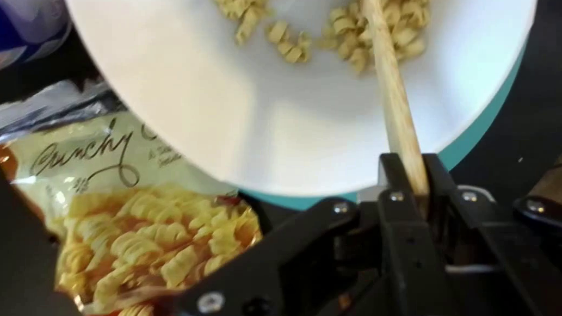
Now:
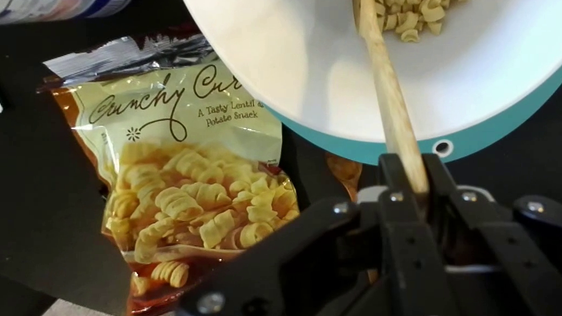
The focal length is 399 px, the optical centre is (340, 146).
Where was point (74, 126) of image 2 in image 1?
[14, 180]
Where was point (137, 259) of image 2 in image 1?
[97, 310]
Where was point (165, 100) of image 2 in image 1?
[112, 147]
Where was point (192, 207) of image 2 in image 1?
[151, 250]
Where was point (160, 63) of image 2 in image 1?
[104, 103]
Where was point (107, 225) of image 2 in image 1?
[61, 282]
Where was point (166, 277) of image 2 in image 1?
out of view
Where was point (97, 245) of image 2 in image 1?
[52, 292]
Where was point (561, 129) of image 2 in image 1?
[507, 136]
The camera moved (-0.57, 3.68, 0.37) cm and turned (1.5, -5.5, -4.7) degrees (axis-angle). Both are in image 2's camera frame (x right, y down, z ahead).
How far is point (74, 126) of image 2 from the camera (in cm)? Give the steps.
Match in image 1: (14, 180)
Lens distortion: small
With the camera's turn undone = (14, 180) rotated by (-1.5, 5.5, 4.7) degrees = (71, 164)
Shift in y = 164 - 126 = 38 px
Pixels from centre = 164 - 146 = 18 px
Depth = (focal length * move down - pixels from centre * move ahead) / shift = (399 * 3.68 - 18 * 0.37) / 38 = (1468.32 - 6.66) / 38 = 1461.66 / 38 = 38.5 cm
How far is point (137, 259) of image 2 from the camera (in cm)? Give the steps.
Match in image 1: (97, 310)
Lens distortion: small
With the camera's turn undone = (97, 310) rotated by (-1.5, 5.5, 4.7) degrees = (132, 295)
Shift in y = 295 - 259 = 36 px
Pixels from centre = 295 - 146 = 149 px
Depth = (focal length * move down - pixels from centre * move ahead) / shift = (399 * 3.68 - 149 * 0.37) / 36 = (1468.32 - 55.13) / 36 = 1413.19 / 36 = 39.3 cm
